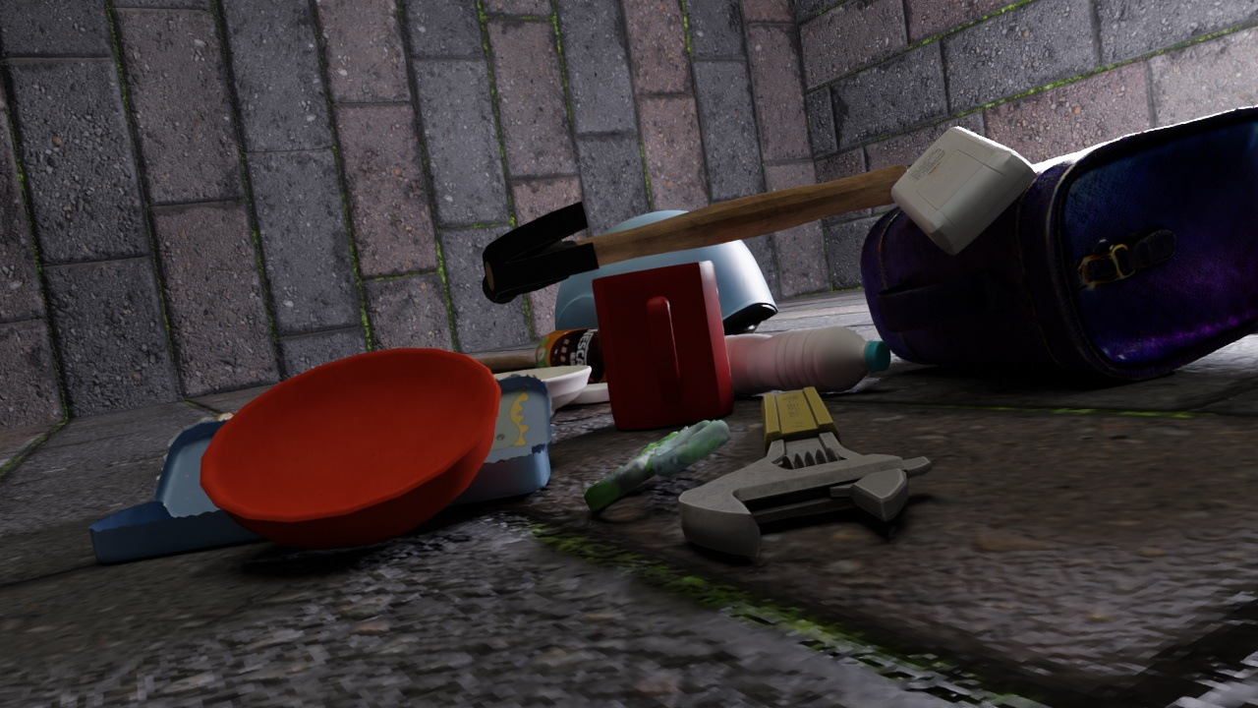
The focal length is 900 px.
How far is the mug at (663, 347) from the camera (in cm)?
57.1
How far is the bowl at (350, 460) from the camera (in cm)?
37.8
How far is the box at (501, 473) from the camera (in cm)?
45.3
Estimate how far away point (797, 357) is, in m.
0.592
